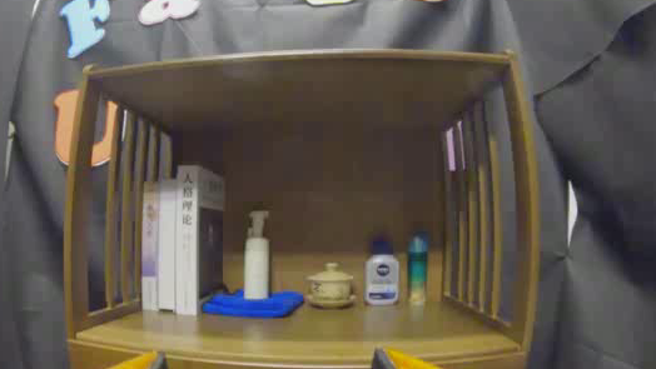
Tell me how far into the scene the white pump bottle at (256,254) sits, measured from the camera. In centimeters, please. Reply in plain English.
Answer:
From the lens, the white pump bottle at (256,254) is about 71.1 cm away.
Say how much deeper the blue cloth at (244,308) sits than the wooden cabinet at (294,342). In centimeters, please. Reply in plain English.
Answer:
The range offset of the blue cloth at (244,308) beyond the wooden cabinet at (294,342) is 13.9 cm.
Need the closer of the small lidded pot at (329,285) and the spot at pixel (318,79) to the camera. Reply in plain English.
Answer:
Between the small lidded pot at (329,285) and the spot at pixel (318,79), the lens is nearest to the spot at pixel (318,79).
How far is the small lidded pot at (329,285) to the white pump bottle at (256,254)? In centimeters, please. Reply in plain English.
Answer:
distance from the small lidded pot at (329,285) to the white pump bottle at (256,254) is roughly 15.0 cm
Give me the depth of the spot at pixel (209,138). In centimeters, please. Reply in plain English.
Answer:
The spot at pixel (209,138) is at a depth of 78.9 cm.
